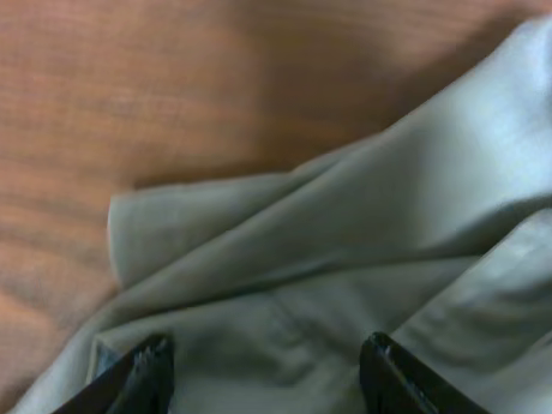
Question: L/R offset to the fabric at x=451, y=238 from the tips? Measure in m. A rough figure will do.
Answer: Roughly 0.06 metres to the right.

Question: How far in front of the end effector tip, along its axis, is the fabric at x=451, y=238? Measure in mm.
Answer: Something like 31 millimetres.

